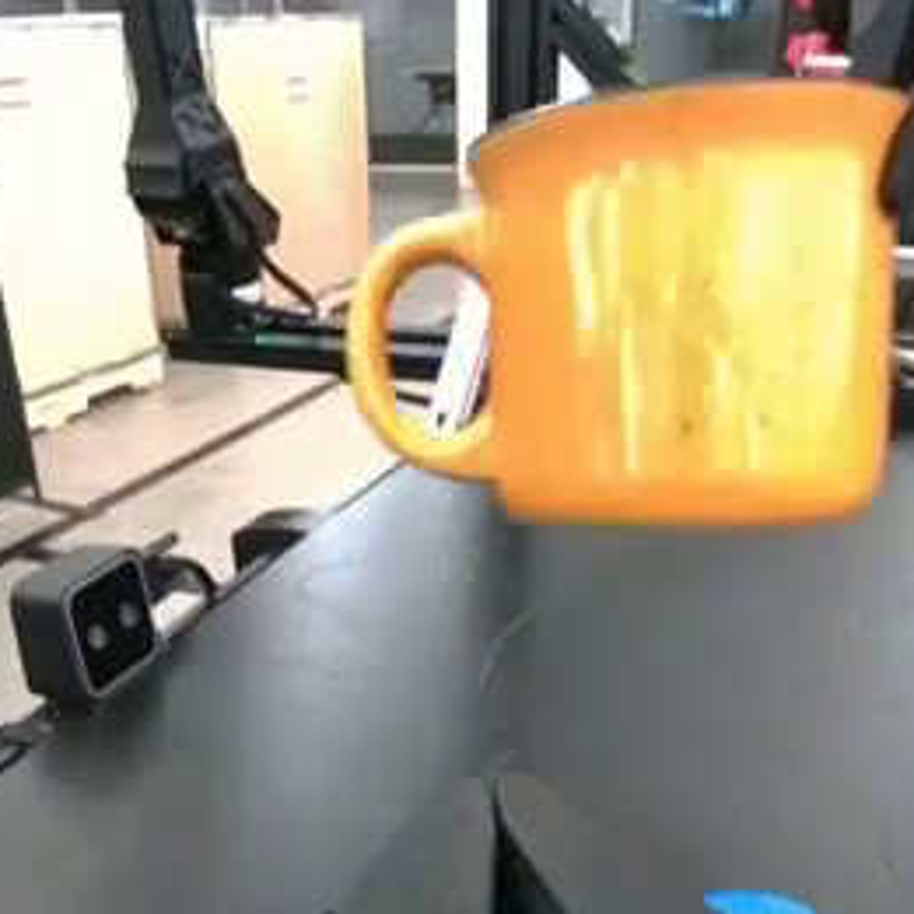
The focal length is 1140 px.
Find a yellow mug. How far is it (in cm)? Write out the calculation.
Location: (674, 243)
Edge pixels: (625, 92), (625, 520)
Apparent size = 520 - 92 = 428 px
Actual size ≈ 9.7 cm
Distance from the camera = focal length · actual size / apparent size = 1140 · 9.7 / 428 = 25.8 cm
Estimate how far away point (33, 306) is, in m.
3.08
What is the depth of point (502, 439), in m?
0.29
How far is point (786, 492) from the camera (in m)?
0.27
